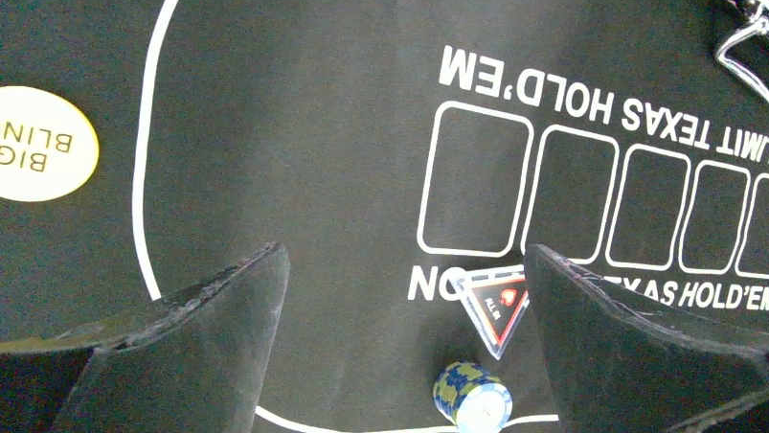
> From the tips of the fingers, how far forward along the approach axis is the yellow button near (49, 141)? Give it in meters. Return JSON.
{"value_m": 0.058}
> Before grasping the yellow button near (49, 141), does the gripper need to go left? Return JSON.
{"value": true}
